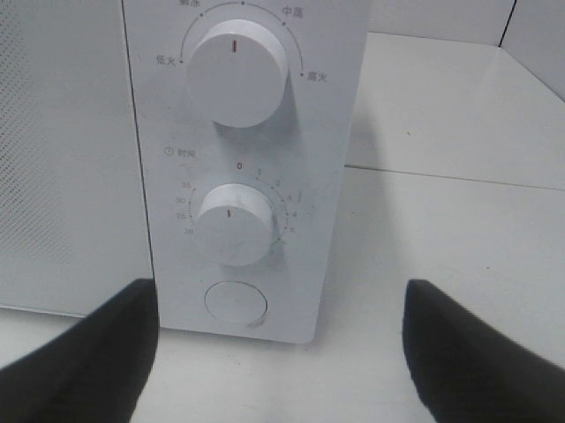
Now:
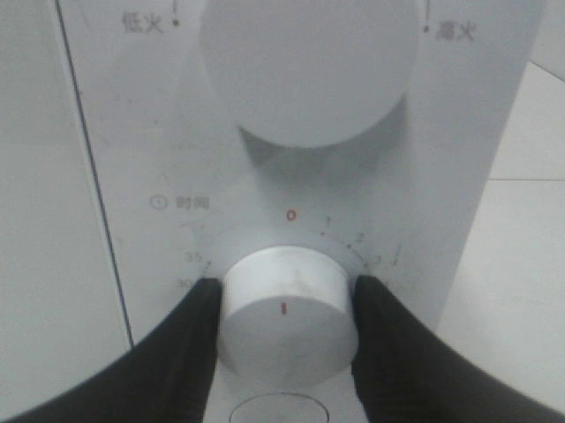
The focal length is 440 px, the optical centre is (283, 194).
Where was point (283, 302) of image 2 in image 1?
[228, 209]
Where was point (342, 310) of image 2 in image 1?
[261, 219]
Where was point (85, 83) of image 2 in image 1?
[136, 86]
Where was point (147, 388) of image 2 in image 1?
on the gripper
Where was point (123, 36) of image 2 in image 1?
[156, 66]
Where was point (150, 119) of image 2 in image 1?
[167, 106]
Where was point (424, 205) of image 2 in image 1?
[312, 167]
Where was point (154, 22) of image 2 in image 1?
[171, 60]
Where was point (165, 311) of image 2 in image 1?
[169, 216]
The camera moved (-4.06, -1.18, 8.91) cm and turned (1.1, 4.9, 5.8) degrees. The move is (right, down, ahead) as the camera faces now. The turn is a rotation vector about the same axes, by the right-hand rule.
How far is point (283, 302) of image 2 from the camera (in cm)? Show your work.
Match in image 1: (228, 209)
Lens distortion: small
Without the rotation = (228, 209) rotated by (-1.1, -4.9, -5.8) degrees = (192, 225)
Disparity in x = 192 − 283 = -91 px
Pixels from centre = 192 − 283 = -91 px
Depth = (focal length × move right − pixels from centre × move ahead) ÷ disparity = (440 × (-4.06) − (-91) × 8.91) ÷ (-91) = (-1786.4 − (-810.81)) ÷ (-91) = -975.59 ÷ (-91) = 10.7 cm
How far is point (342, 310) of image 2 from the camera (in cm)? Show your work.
Match in image 1: (261, 219)
Lens distortion: small
Without the rotation = (261, 219) rotated by (-1.1, -4.9, -5.8) degrees = (226, 232)
Disparity in x = 226 − 342 = -116 px
Pixels from centre = 226 − 283 = -57 px
Depth = (focal length × move right − pixels from centre × move ahead) ÷ disparity = (440 × (-4.06) − (-57) × 8.91) ÷ (-116) = (-1786.4 − (-507.87)) ÷ (-116) = -1278.53 ÷ (-116) = 11.0 cm
